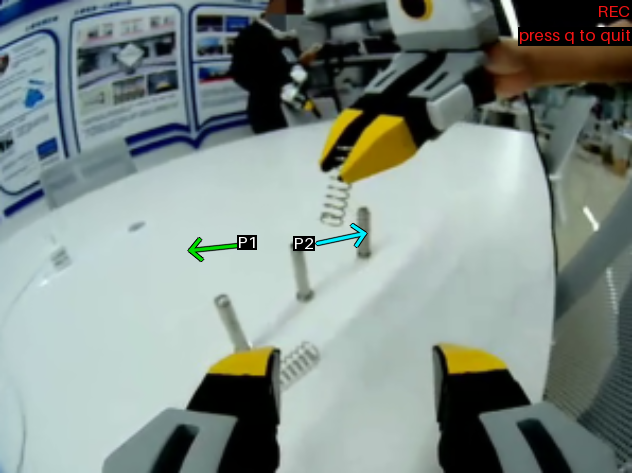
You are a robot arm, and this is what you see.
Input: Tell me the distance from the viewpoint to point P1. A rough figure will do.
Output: roughly 0.4 m
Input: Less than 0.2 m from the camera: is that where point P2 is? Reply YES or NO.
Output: NO
